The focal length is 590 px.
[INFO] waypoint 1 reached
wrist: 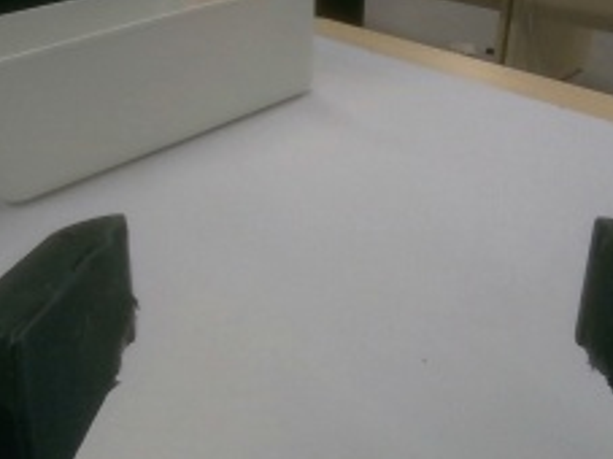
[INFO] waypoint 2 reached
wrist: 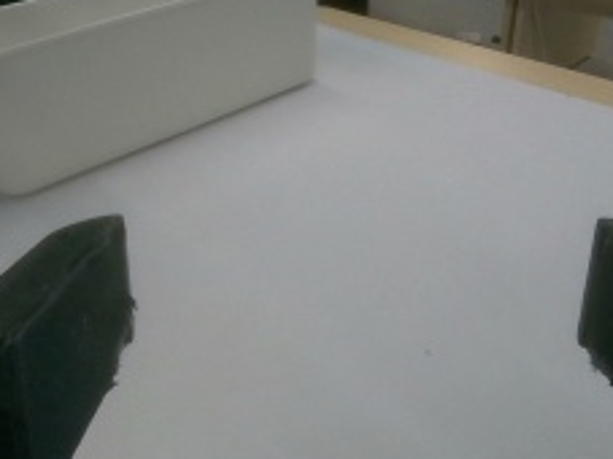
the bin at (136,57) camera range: 37.3 cm.
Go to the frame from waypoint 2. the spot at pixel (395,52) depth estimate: 53.8 cm.
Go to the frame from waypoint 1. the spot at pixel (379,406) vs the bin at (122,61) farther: The bin at (122,61).
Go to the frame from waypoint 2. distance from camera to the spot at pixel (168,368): 25.7 cm.
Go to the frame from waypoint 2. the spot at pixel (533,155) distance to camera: 37.8 cm.
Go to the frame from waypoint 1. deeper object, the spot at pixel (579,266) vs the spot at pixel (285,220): The spot at pixel (285,220).
